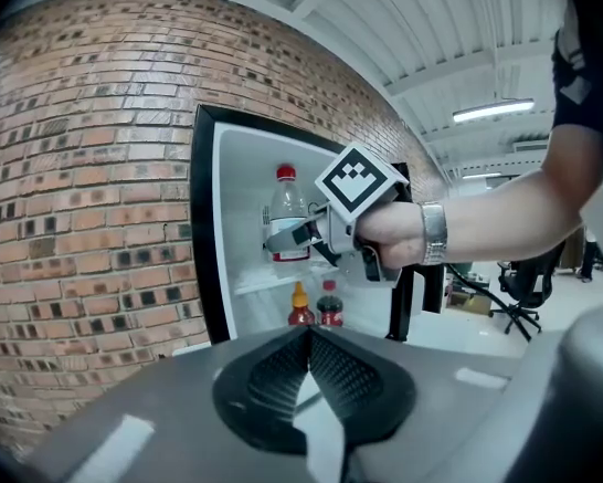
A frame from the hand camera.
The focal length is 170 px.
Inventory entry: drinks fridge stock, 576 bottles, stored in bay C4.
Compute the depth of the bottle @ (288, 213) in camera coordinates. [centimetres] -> 25.5
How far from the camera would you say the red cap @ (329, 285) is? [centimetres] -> 35.7
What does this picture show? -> A person wearing a metal watch uses a hand-held gripper with a black-and-white marker on it to reach for a bottle in a small open fridge against a brick wall.
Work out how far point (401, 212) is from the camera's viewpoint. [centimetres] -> 15.8
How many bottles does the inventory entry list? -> The entry lists 576 bottles.
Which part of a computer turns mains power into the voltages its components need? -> The power supply unit.
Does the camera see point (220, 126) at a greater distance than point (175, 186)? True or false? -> false
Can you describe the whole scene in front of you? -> A small fridge with a black frame and white interior stands open against a brick-patterned wall, with bottles on two levels inside. An arm comes in from the right, holding a gripper with a square marker up to the upper bottle. Behind it is a bright room with a white ceiling, strip lights and an office chair.
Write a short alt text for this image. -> A hand-held gripper reaches for a red-capped bottle in an open fridge.
